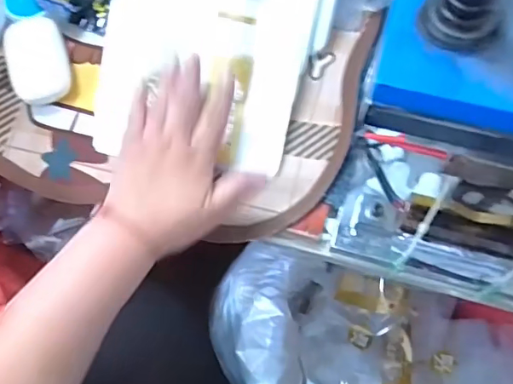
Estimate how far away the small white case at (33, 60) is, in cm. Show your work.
Endpoints: (37, 15), (37, 105)
Physical size ≈ 8.9 cm
Size in pixels = 105 - 15 = 90 px
Focal length ≈ 490 px
Distance = focal length · physical size / size in pixels = 490 · 8.9 / 90 = 48.5 cm
